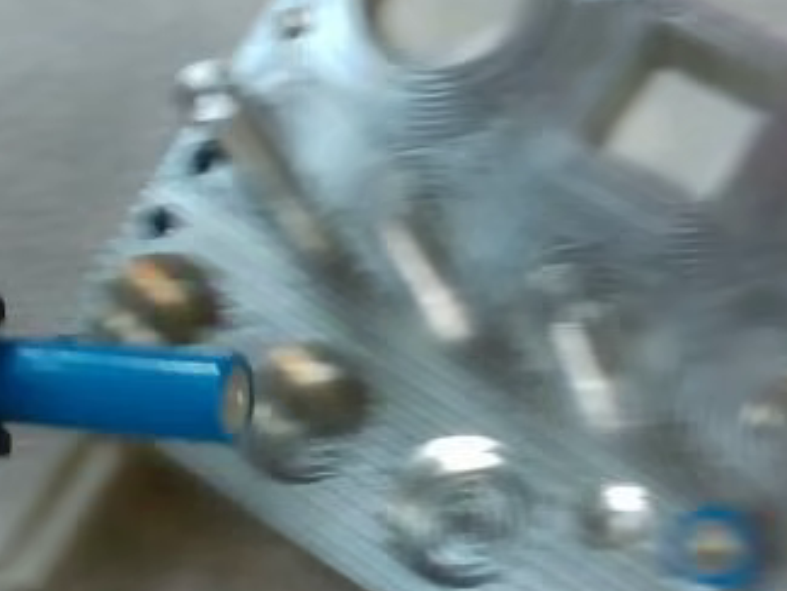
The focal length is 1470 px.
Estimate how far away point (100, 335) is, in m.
0.422
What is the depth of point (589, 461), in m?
0.378
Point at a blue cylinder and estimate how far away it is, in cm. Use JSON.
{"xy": [141, 393], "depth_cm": 28.5}
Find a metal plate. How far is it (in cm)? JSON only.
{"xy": [674, 422], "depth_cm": 37.5}
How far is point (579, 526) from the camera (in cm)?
37.5
